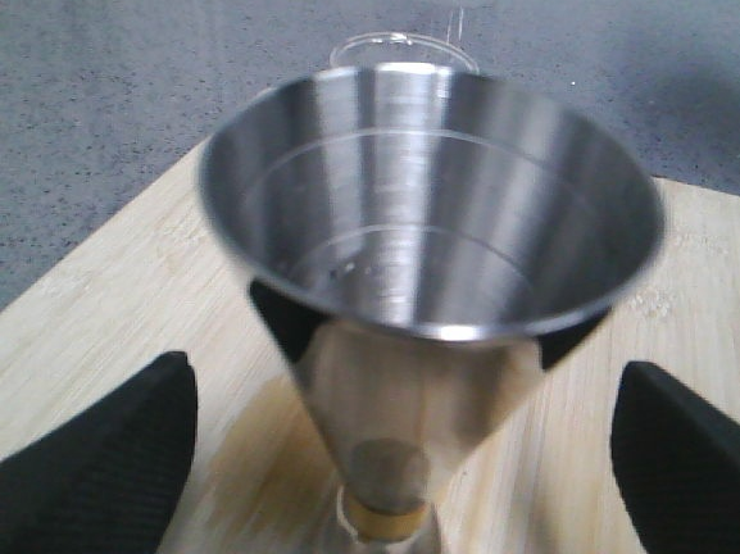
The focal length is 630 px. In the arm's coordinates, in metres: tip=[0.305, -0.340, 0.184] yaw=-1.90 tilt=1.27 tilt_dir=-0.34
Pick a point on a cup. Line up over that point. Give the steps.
Cup: pixel (425, 221)
Where the gripper would land: (409, 400)
Error right in the picture ≈ 0.000 m
Error up in the picture ≈ 0.007 m
Picture right, in the arm's axes = (cos(yaw), sin(yaw)) = (cos(-1.90), sin(-1.90)) = (-0.323, -0.946)
Picture up, in the arm's axes = (-sin(yaw), cos(yaw)) = (0.946, -0.323)
Move = error right × picture right + error up × picture up = 0.000 × (-0.323, -0.946) + 0.007 × (0.946, -0.323) = (0.007, -0.002) m
Goal = tip + move = (0.305, -0.340) + (0.007, -0.002) = (0.312, -0.342) m
Distance to move = √(0.007² + (-0.002)²) = 0.007 m
Lined up to begin with (within 0.02 m)? 0.007 < 0.02, so yes
